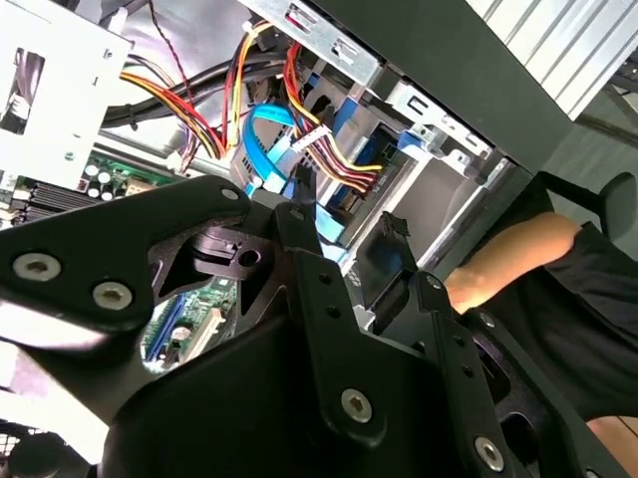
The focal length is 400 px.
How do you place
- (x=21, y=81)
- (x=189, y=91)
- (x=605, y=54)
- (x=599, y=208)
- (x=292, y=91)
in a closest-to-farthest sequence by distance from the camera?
(x=21, y=81)
(x=292, y=91)
(x=189, y=91)
(x=605, y=54)
(x=599, y=208)

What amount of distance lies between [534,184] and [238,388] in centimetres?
104.1

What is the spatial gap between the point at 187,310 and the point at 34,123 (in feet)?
0.989

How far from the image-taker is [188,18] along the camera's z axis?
26.9 centimetres

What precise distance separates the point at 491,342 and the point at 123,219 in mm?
98

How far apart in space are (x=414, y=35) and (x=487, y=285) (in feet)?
1.575

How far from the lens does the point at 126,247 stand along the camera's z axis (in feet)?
0.241

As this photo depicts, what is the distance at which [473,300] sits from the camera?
557 millimetres

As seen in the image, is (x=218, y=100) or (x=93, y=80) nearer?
(x=93, y=80)

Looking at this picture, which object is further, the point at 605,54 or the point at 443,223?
the point at 605,54

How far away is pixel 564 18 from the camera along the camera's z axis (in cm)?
39.5

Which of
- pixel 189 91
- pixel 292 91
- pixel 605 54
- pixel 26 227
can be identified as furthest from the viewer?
pixel 605 54

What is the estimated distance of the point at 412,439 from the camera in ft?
0.230

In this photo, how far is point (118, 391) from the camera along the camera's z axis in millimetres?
62

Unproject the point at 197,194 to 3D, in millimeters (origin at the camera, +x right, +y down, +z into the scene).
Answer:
(-30, -11, 97)

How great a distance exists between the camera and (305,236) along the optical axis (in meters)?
0.110

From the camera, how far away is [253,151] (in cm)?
16.6

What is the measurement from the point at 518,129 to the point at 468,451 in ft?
0.634

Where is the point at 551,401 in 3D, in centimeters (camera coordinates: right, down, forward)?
(5.5, 3.9, 9.2)

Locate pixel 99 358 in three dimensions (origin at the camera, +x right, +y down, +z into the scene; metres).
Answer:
(-0.035, 0.019, 0.063)

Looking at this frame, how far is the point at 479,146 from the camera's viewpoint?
0.705 feet

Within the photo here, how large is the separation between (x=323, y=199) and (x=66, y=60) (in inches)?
5.27

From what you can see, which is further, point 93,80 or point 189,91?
point 189,91
